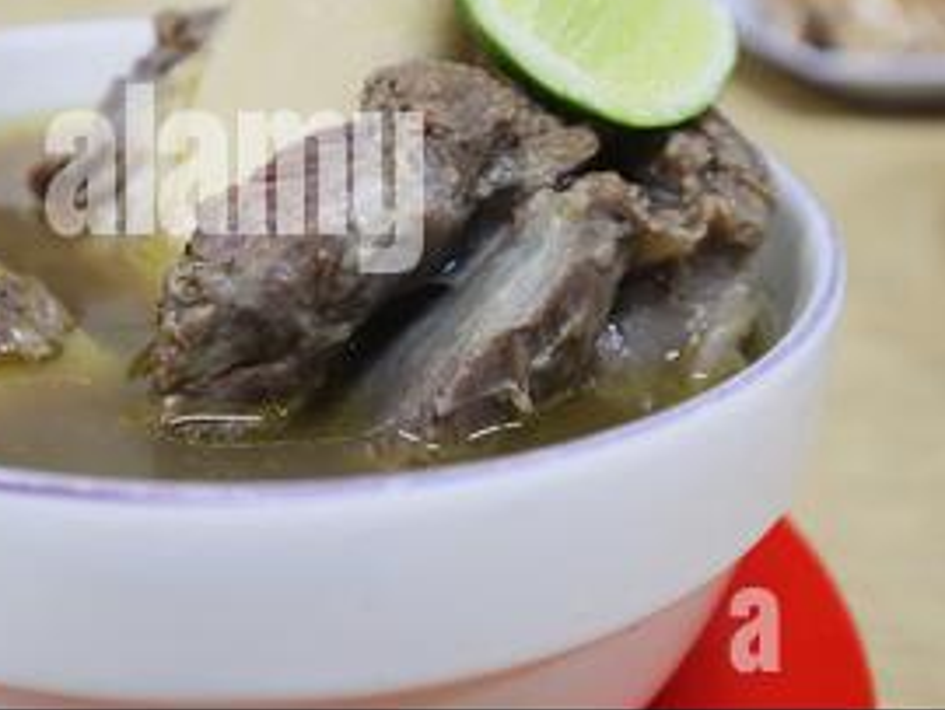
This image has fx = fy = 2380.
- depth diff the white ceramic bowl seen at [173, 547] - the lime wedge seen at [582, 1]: -7.0 cm.
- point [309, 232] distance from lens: 30.3 cm.
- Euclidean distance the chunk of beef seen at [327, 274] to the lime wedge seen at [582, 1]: 6.1 cm.
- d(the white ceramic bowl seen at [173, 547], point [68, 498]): 1.3 cm.
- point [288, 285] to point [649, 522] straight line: 5.4 cm.
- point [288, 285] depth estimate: 30.2 cm.
